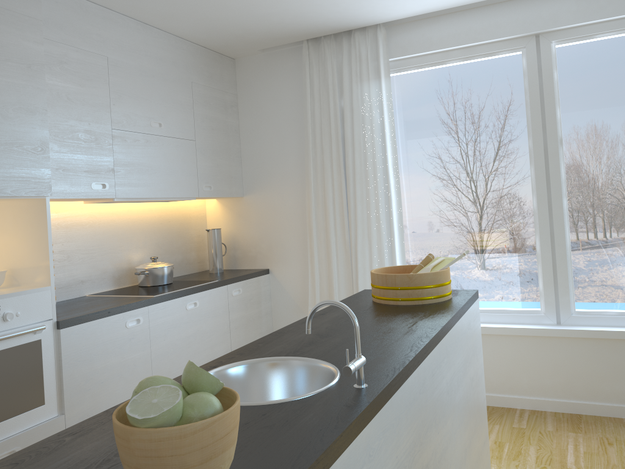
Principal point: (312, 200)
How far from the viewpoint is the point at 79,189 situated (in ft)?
9.81

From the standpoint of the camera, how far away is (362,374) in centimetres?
135

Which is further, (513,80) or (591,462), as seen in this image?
(513,80)

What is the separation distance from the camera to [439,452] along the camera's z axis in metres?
1.77

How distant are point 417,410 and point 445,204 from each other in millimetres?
2449

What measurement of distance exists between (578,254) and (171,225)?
2.93 m

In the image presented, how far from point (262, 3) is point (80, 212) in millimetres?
1759

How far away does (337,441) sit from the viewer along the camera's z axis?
1060mm

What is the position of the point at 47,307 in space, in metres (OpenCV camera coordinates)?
(-1.26, 0.51, 2.56)

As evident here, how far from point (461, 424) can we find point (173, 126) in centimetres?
264

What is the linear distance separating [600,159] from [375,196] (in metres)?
1.48

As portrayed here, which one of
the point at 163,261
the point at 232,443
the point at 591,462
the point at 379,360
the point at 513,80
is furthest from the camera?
the point at 163,261

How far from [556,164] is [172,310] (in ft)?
8.62

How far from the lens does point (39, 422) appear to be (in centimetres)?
248

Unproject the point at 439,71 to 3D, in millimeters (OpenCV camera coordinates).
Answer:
(909, -927, 3878)

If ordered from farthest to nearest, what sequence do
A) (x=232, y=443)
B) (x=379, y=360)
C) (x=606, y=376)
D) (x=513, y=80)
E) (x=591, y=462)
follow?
(x=513, y=80) → (x=606, y=376) → (x=591, y=462) → (x=379, y=360) → (x=232, y=443)

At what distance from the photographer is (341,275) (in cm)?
403

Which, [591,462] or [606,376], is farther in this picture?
[606,376]

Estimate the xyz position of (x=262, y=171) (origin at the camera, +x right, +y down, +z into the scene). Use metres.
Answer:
(-0.41, -0.23, 4.41)

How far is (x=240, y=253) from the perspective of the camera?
14.8ft

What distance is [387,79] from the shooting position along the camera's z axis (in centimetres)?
393

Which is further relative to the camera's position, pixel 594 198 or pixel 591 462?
pixel 594 198

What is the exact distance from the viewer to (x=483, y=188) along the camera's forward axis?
3756 millimetres
